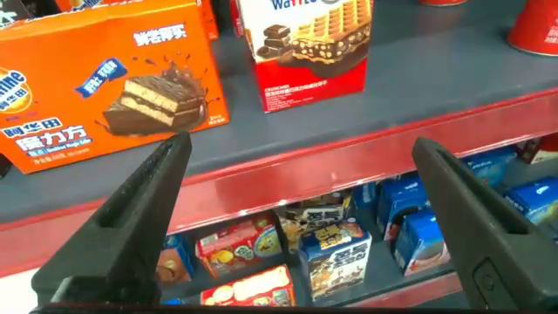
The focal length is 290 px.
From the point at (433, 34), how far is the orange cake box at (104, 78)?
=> roughly 35.3 cm
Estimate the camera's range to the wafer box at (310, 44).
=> roughly 22.5 cm
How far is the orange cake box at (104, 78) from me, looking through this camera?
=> roughly 20.2 cm
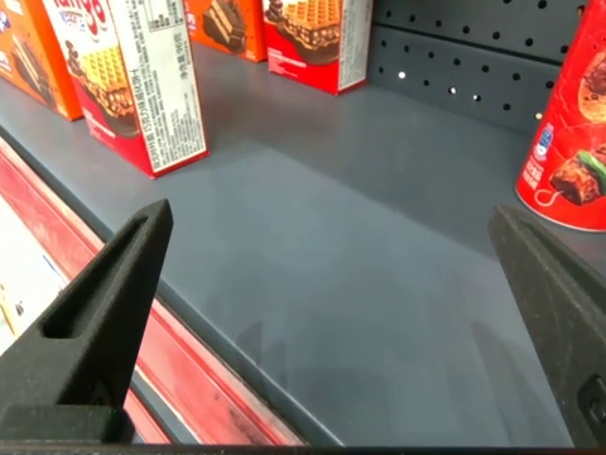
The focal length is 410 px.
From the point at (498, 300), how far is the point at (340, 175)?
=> roughly 13.7 cm
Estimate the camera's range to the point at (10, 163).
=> roughly 32.3 cm
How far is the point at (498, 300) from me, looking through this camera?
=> roughly 22.4 cm
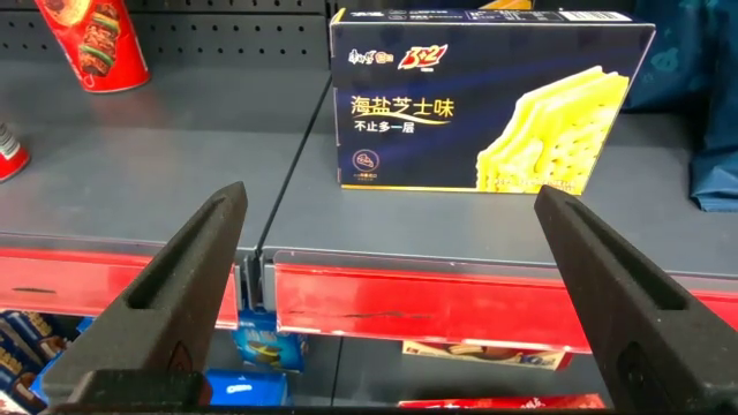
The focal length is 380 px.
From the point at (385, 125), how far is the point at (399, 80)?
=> roughly 2.9 cm
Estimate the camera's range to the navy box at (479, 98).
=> roughly 21.6 cm
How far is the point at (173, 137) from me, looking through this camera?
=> roughly 32.0 cm
